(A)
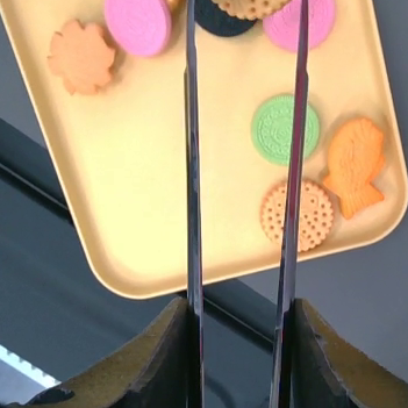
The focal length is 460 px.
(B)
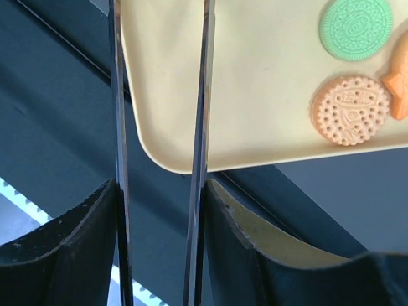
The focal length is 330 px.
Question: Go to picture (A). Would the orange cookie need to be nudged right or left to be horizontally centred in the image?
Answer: right

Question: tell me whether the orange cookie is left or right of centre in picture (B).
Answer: right

